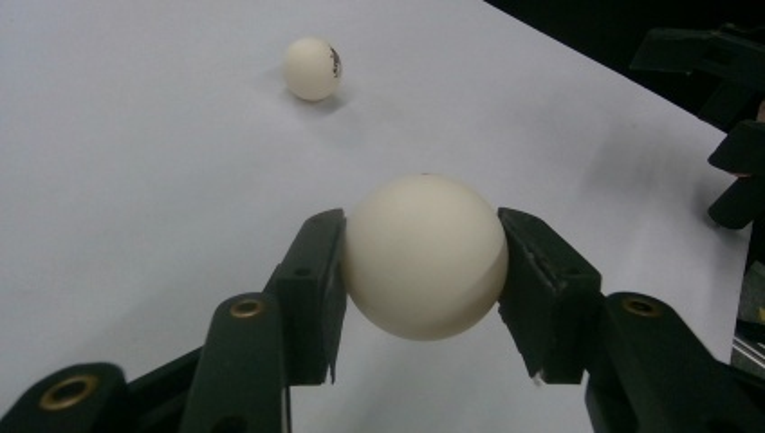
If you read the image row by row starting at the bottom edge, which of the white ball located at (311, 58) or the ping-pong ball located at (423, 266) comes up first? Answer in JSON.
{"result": "the ping-pong ball"}

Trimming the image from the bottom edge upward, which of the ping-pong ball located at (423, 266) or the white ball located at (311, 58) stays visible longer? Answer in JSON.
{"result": "the white ball"}

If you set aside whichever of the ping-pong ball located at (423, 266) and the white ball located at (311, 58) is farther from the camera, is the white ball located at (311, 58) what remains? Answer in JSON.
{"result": "no"}

